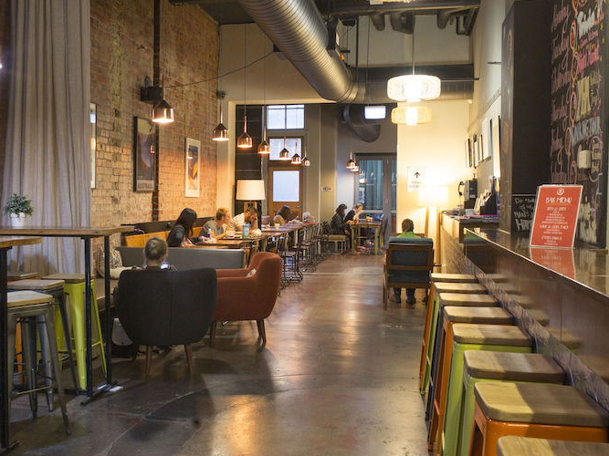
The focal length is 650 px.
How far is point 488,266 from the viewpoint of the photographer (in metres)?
4.42

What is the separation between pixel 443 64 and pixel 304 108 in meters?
5.81

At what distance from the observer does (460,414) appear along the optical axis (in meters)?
2.62

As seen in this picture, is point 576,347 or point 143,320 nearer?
point 576,347

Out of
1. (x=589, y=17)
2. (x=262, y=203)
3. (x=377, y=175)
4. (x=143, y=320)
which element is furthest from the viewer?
(x=377, y=175)

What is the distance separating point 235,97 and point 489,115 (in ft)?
16.5

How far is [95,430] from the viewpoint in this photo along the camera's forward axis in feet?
11.8

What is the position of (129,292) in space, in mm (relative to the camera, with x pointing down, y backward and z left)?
(463, -4556, 1270)

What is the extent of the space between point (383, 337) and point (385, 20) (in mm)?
8452

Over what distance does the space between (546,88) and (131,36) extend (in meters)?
5.20

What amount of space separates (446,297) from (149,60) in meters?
6.19

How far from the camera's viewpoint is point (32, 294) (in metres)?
3.66

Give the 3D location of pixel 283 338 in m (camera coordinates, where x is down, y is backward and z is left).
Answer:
(1.06, -6.26, 0.23)

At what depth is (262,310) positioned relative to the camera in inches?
228

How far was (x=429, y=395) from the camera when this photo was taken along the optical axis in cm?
411

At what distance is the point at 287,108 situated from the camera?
18.3 metres

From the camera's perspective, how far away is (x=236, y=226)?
10.1m

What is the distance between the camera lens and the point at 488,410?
1852 millimetres

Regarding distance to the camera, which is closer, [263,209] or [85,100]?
[85,100]

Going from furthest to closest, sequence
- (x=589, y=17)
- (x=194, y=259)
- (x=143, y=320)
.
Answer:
(x=194, y=259)
(x=143, y=320)
(x=589, y=17)

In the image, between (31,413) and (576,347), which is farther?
(31,413)

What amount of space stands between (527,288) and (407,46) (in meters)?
11.0

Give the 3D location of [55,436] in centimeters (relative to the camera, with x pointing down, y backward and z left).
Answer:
(117, -349, 140)
